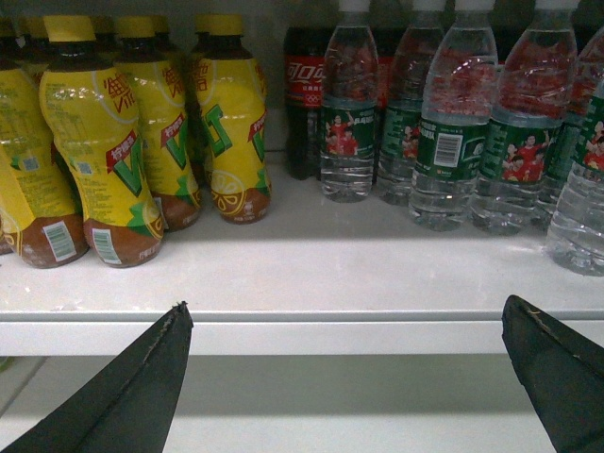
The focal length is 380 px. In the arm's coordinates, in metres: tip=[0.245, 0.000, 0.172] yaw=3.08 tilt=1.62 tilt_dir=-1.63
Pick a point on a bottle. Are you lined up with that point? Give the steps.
Bottle: pixel (462, 75)
Going straight down, the gripper lands: below the picture
Offset right in the picture ≈ 0.127 m
Offset up in the picture ≈ 0.280 m
Picture right, in the arm's axes = (cos(yaw), sin(yaw)) = (cos(3.08), sin(3.08)) = (-0.998, 0.062)
Picture up, in the arm's axes = (-sin(yaw), cos(yaw)) = (-0.062, -0.998)
Move = offset right × picture right + offset up × picture up = 0.127 × (-0.998, 0.062) + 0.280 × (-0.062, -0.998) = (-0.144, -0.272) m
Goal = tip + move = (0.245, 0.000) + (-0.144, -0.272) = (0.101, -0.272) m
Length of the move = √((-0.144)² + (-0.272)²) = 0.308 m
Lined up (within 0.02 m)? 0.308 ≥ 0.02, so no
